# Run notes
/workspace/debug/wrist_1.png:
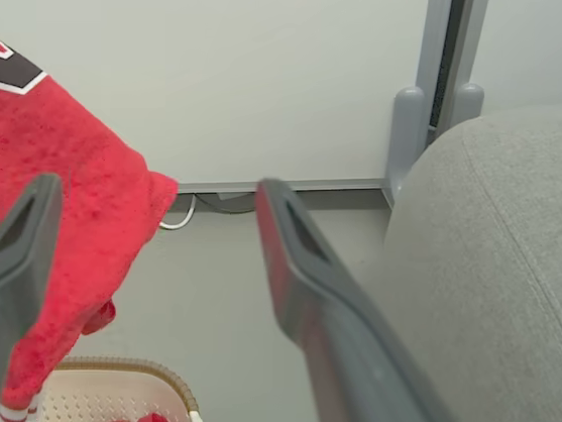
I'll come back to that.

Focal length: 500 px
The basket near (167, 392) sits 48 centimetres from the camera.
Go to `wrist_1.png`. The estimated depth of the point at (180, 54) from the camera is 70 centimetres.
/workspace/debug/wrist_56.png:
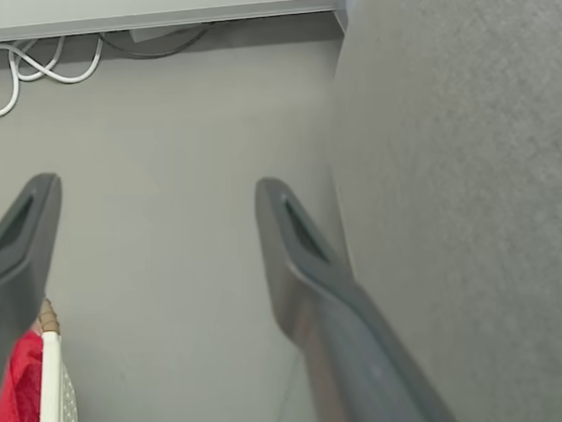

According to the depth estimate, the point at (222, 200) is 54 centimetres from the camera.
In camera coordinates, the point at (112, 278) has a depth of 47 centimetres.
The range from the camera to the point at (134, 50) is 67 centimetres.
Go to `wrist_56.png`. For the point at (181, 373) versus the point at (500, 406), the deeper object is the point at (181, 373).
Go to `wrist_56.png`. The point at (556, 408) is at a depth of 16 centimetres.
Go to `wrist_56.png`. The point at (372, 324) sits 8 centimetres from the camera.
